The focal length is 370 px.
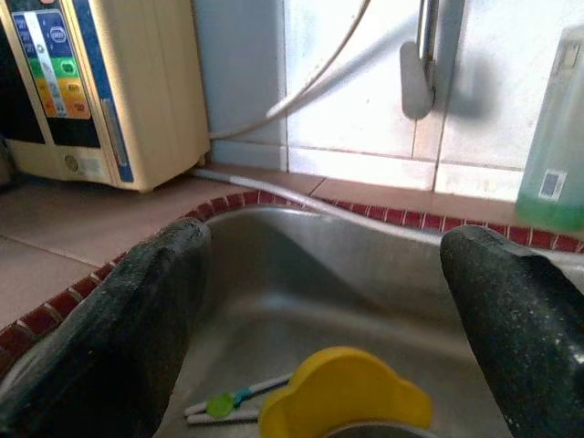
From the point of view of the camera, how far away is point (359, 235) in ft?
1.321

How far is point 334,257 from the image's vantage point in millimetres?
428

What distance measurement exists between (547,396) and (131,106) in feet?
1.296

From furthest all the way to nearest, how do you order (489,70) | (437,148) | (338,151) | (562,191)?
(338,151)
(437,148)
(489,70)
(562,191)

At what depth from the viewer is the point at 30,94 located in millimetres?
396

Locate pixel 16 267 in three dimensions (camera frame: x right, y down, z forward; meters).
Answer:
(-0.240, 0.049, 0.314)

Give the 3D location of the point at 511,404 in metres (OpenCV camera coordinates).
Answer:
(0.043, 0.038, 0.070)

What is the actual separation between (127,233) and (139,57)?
17.9 cm

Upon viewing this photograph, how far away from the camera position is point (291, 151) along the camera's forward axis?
1.638ft

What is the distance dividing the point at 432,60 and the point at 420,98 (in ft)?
0.135

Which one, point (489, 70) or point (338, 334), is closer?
point (489, 70)

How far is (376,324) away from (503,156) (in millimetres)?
241

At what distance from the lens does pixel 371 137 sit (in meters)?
0.450

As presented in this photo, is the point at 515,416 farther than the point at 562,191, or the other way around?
the point at 562,191

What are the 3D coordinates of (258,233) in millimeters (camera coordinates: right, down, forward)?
(-40, 26, 445)

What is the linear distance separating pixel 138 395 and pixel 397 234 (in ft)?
1.136

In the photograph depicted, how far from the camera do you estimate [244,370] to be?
396 millimetres

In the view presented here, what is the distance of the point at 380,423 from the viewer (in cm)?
30.3

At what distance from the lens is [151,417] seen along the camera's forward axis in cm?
6.6

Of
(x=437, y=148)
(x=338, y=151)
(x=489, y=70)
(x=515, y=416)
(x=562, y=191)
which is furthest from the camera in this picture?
(x=338, y=151)

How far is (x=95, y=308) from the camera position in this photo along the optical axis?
6.0 centimetres

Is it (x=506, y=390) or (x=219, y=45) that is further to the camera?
(x=219, y=45)

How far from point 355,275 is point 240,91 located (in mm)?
285
